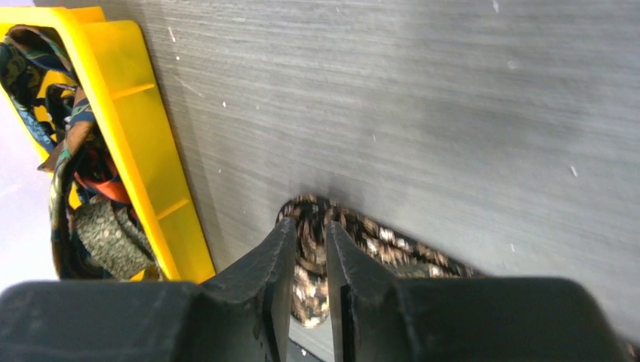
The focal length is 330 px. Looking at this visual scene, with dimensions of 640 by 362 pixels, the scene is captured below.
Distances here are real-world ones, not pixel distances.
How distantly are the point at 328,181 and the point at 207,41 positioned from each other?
132mm

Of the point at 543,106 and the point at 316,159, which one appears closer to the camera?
the point at 543,106

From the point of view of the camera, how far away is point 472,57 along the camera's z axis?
143 millimetres

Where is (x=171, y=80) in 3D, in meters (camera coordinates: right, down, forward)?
(-0.124, -0.090, 0.278)

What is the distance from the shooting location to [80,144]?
29.5 centimetres

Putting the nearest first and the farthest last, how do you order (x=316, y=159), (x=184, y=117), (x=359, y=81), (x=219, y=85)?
(x=359, y=81), (x=316, y=159), (x=219, y=85), (x=184, y=117)

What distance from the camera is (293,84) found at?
20.6 centimetres

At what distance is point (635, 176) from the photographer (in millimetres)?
130

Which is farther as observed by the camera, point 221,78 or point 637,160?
point 221,78

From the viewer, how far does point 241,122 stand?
0.25 m

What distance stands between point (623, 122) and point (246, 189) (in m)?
0.25

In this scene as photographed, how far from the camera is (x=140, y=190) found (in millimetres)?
290

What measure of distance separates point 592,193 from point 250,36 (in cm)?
20.2

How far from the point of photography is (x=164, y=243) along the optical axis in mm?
327

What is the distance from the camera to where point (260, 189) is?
0.922ft

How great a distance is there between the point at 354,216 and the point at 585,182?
5.02 inches

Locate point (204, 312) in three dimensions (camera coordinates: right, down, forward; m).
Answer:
(-0.013, 0.015, 0.038)
